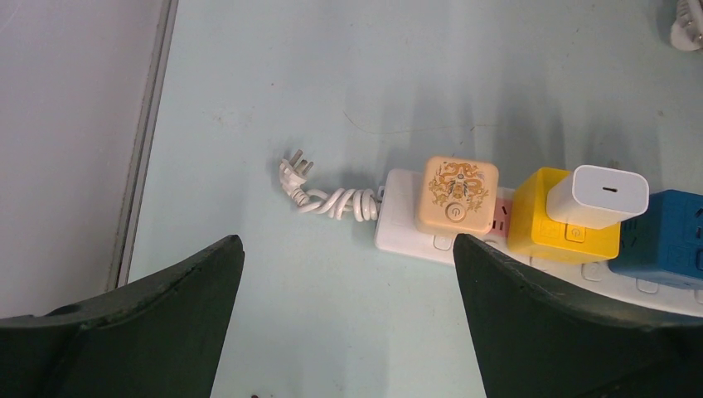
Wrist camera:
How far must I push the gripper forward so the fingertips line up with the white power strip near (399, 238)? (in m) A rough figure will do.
About 0.10 metres, forward only.

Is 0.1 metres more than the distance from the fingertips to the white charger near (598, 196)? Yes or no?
No.

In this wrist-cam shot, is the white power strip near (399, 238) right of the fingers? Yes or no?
Yes.

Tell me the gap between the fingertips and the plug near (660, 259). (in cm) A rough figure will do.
Approximately 23 centimetres.

